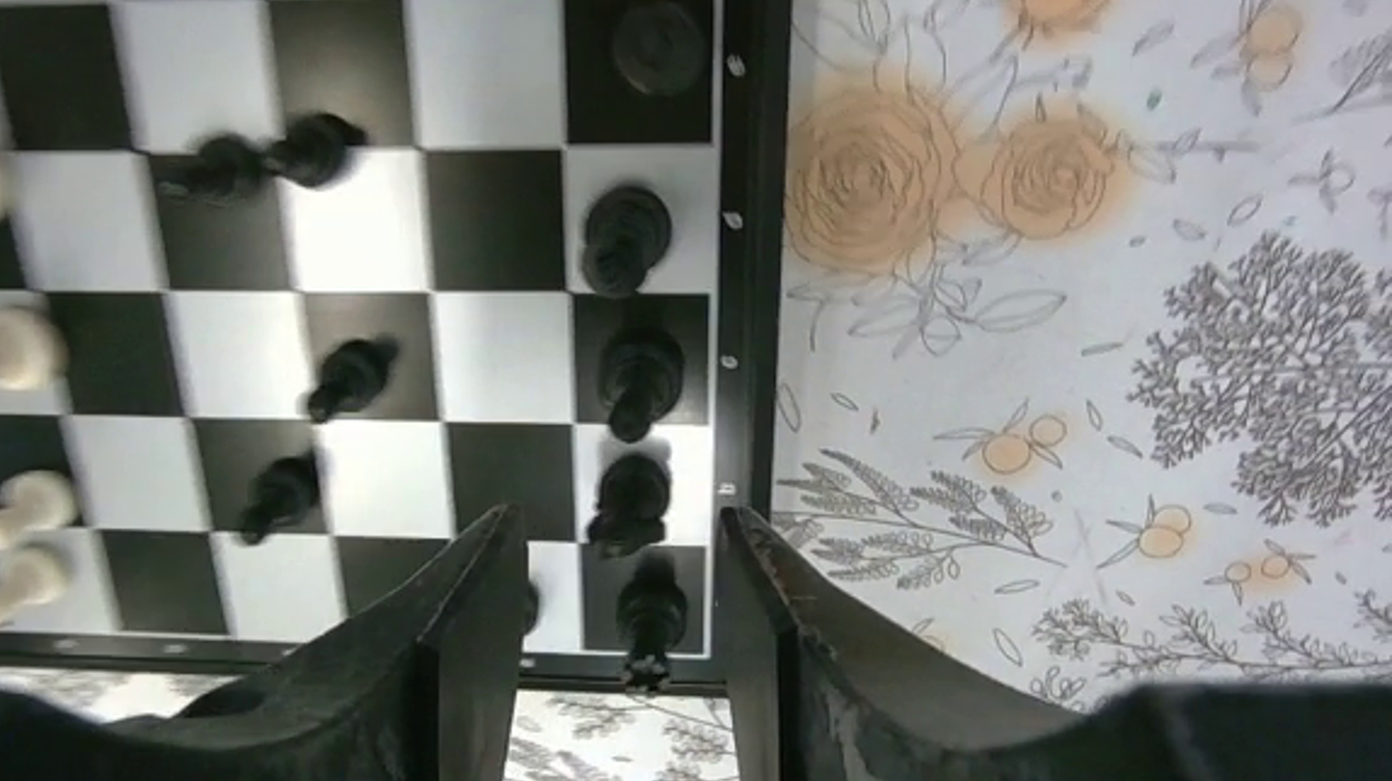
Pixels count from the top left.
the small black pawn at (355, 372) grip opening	0.014 meters.
